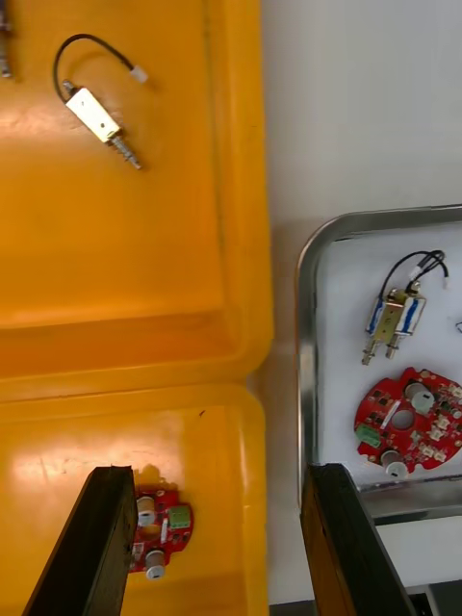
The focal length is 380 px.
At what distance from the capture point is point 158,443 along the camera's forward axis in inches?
11.92

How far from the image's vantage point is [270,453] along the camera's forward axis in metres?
0.32

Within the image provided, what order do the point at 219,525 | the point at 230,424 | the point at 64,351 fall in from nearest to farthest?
the point at 64,351, the point at 230,424, the point at 219,525

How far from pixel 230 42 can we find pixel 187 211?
10.5 cm

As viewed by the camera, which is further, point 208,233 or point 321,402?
point 321,402

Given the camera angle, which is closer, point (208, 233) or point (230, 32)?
point (230, 32)

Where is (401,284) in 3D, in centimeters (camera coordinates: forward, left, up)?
(27.7, -13.2, 1.1)

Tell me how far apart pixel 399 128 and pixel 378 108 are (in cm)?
2.0

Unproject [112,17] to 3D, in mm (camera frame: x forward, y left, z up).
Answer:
(215, 63, 162)

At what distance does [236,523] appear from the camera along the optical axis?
1.077ft

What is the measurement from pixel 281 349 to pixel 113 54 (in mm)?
224

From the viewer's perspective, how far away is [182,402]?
0.721 ft

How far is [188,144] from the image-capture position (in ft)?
0.79

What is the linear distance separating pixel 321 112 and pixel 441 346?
7.77 inches

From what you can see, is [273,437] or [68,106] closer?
[68,106]

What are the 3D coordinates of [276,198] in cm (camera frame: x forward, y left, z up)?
(25.5, -3.7, 6.7)

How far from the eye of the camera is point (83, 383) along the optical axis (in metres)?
0.21

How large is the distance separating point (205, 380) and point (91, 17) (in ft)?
0.72

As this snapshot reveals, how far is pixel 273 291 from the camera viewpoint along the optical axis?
0.28m

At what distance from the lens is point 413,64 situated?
0.24 m

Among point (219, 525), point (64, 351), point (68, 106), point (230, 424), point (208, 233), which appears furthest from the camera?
point (219, 525)

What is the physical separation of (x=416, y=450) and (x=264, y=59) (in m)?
0.31

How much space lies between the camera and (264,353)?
0.21 meters
